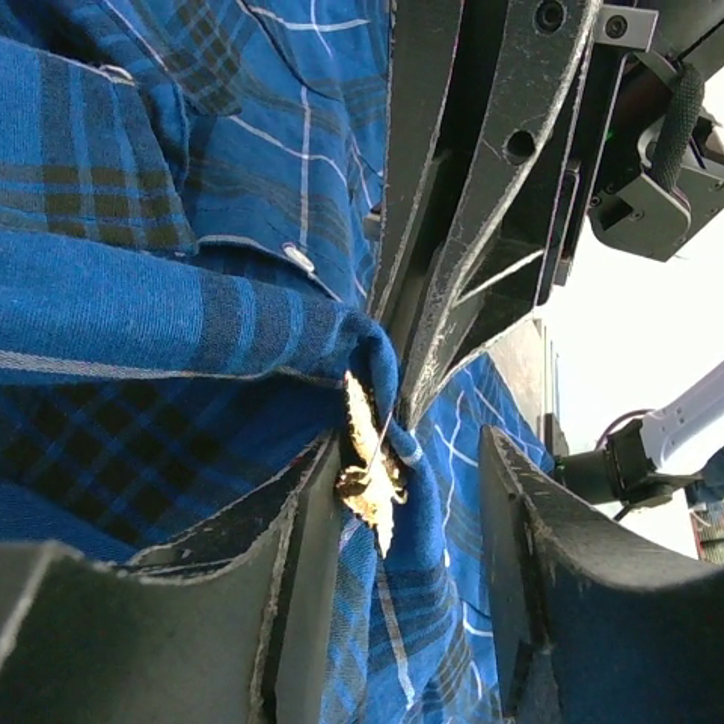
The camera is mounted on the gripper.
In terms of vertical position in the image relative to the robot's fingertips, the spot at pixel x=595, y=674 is further down.
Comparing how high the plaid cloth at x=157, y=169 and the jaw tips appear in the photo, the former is higher.
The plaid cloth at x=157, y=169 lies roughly 12.1 centimeters from the fingertips.
